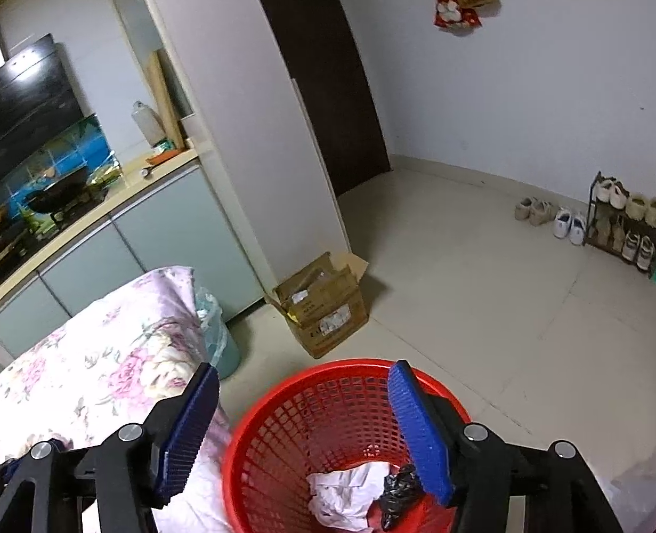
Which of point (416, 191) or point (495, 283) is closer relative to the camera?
point (495, 283)

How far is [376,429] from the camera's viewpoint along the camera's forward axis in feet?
1.112

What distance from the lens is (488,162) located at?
172.5 cm

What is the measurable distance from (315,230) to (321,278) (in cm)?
17.2

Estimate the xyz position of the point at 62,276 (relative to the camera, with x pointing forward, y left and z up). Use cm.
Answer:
(91.1, 96.5, -1.8)

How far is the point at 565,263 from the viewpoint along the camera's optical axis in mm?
1152

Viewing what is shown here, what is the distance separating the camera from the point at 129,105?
1.269 meters

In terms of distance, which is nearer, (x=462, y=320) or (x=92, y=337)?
(x=92, y=337)

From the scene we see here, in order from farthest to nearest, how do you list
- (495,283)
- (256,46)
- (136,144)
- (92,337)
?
(136,144) > (495,283) > (256,46) > (92,337)

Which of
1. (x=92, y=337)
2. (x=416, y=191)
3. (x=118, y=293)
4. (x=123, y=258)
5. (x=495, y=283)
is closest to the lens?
(x=92, y=337)

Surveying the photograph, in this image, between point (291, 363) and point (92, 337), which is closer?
point (92, 337)

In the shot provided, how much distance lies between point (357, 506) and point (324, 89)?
2141 mm

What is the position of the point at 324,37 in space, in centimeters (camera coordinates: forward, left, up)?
(174.6, -1.0, 148.8)

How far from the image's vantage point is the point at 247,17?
0.749 metres

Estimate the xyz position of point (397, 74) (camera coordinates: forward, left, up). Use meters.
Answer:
(1.837, -0.469, 1.243)

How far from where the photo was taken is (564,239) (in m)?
1.264

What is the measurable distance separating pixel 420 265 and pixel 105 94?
1729mm

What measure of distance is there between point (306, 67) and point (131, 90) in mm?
1048

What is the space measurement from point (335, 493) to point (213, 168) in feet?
3.238

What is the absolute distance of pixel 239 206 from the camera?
0.998 m

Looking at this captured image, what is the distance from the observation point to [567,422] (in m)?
0.678

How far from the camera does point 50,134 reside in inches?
39.36

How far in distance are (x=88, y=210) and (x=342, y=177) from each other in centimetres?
164.9
